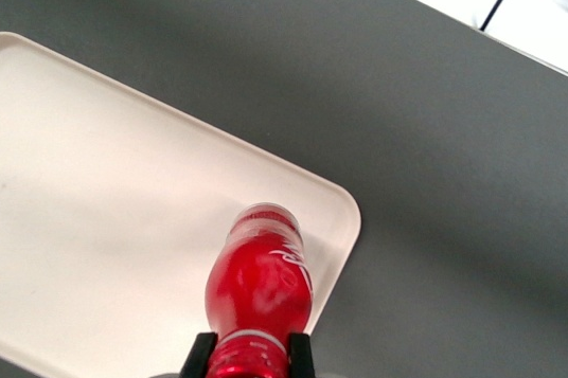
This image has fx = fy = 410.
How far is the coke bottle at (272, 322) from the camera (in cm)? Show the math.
True size: about 3.7 cm
Opposite edges: (209, 322), (307, 322)
Size in the image = 307 - 209 = 98 px
Distance from the camera = focal length * true size / size in the image = 410 * 3.7 / 98 = 15.5 cm
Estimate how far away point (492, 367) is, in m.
0.375
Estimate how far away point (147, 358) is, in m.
0.369
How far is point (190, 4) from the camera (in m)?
0.362
